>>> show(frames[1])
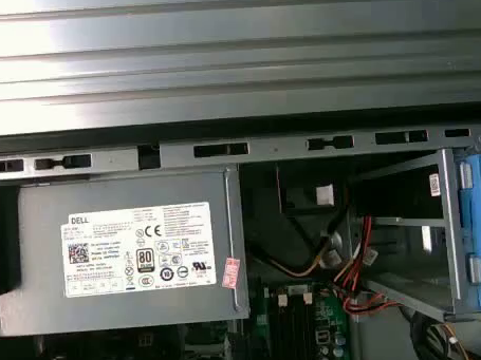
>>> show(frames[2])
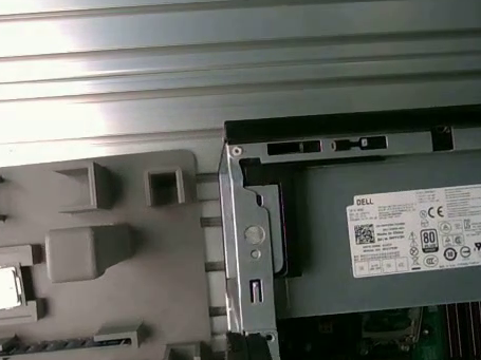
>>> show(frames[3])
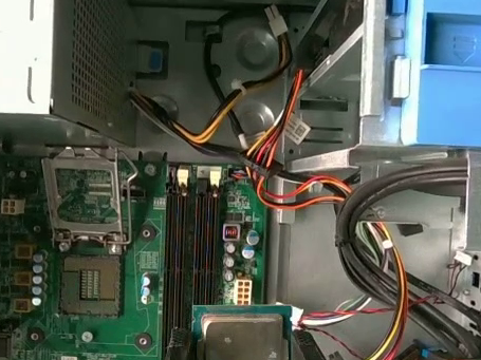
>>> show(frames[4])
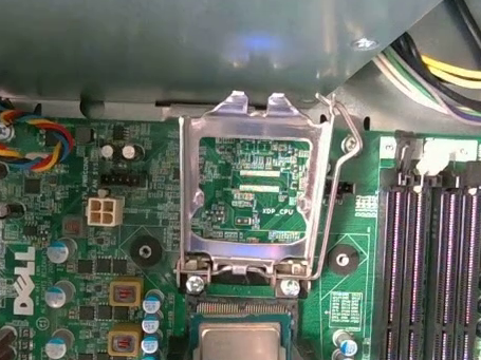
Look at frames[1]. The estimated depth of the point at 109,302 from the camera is 208 mm.
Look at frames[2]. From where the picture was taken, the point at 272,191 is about 206 mm away.
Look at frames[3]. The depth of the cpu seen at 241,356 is 147 mm.
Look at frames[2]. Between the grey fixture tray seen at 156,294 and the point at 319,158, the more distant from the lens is the grey fixture tray seen at 156,294.
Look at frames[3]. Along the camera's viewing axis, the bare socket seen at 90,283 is 277 mm out.
